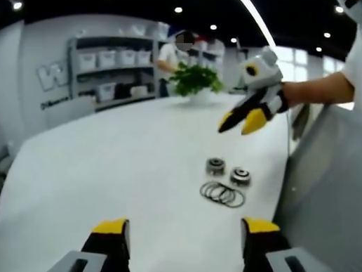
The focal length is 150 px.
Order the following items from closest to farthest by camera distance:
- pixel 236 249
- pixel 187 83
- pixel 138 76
pixel 236 249 < pixel 187 83 < pixel 138 76

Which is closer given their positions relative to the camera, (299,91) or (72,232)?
(72,232)

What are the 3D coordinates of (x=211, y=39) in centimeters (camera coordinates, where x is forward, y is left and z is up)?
(368.4, -87.9, 288.4)

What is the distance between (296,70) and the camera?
11.147ft

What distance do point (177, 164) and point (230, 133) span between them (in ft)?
0.846

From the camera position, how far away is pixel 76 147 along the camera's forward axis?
0.441 meters

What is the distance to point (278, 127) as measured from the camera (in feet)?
1.902

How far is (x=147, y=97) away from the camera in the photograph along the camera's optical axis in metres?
2.873

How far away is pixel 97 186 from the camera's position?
255mm

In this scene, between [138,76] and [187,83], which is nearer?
[187,83]

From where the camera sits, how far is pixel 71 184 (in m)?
0.258

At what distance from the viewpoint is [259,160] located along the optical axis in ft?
1.069

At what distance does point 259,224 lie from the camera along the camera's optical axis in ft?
0.266

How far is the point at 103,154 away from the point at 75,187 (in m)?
0.147

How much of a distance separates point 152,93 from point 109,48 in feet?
4.140

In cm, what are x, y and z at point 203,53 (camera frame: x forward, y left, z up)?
(354.8, -58.0, 223.6)

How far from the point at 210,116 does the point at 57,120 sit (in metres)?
1.199

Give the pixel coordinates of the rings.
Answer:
(222, 192)
